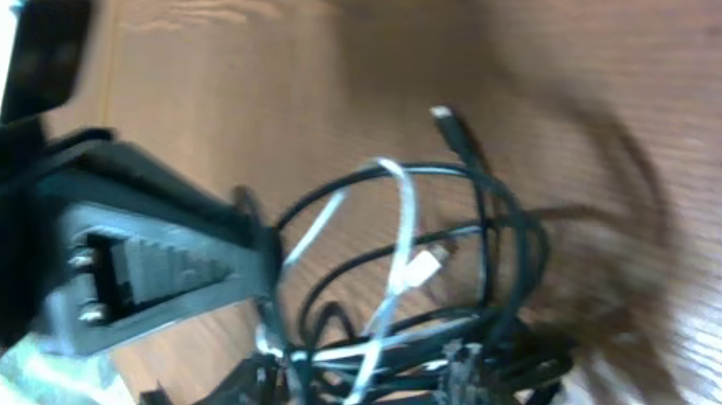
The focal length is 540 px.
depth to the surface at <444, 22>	26.4 cm
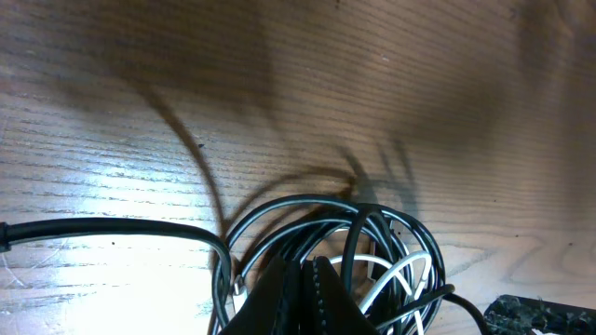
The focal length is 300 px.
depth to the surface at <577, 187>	30.7 cm
